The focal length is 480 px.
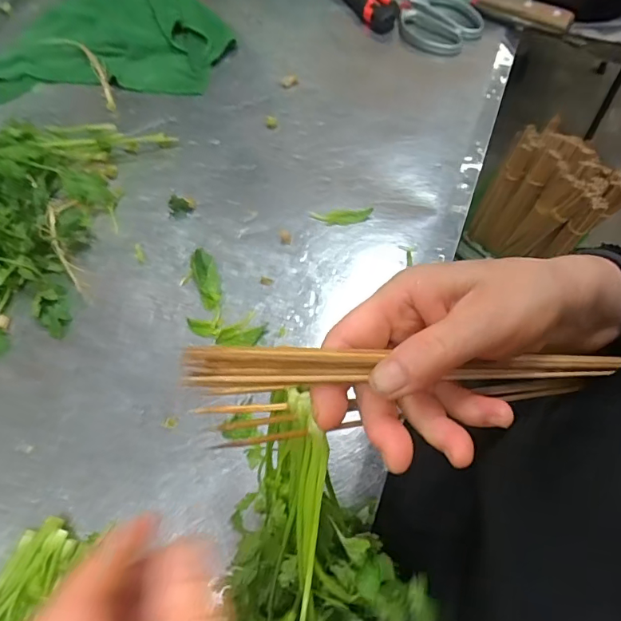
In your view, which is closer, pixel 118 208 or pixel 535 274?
pixel 535 274

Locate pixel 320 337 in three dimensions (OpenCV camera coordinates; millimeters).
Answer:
(10, 25, 427)

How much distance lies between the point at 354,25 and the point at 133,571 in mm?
672

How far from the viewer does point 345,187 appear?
1.676 ft

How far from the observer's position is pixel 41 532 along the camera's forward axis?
36.1 cm

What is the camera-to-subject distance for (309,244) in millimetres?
475

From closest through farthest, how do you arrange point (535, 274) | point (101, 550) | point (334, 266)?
point (101, 550)
point (535, 274)
point (334, 266)

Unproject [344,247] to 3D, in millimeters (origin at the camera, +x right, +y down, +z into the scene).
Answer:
(34, -60, 466)

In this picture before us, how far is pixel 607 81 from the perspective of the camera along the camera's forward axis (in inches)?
56.51

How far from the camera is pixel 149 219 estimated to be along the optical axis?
0.505 m

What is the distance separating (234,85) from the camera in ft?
1.963

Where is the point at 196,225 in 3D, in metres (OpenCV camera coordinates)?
(-0.110, -0.082, 0.497)

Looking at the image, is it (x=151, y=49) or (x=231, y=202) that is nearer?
(x=231, y=202)

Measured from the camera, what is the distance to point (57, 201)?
51.1cm

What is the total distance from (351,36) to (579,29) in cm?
69.1

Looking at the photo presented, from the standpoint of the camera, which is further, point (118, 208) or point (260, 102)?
point (260, 102)

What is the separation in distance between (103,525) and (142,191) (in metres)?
0.320

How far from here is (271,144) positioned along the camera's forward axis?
55.3 centimetres

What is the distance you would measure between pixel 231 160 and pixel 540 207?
60.8 cm

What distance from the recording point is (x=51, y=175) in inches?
20.20

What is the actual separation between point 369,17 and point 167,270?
424mm

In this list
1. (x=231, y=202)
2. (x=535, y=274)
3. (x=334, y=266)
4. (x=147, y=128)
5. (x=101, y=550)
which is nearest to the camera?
(x=101, y=550)

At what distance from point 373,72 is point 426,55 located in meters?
0.071
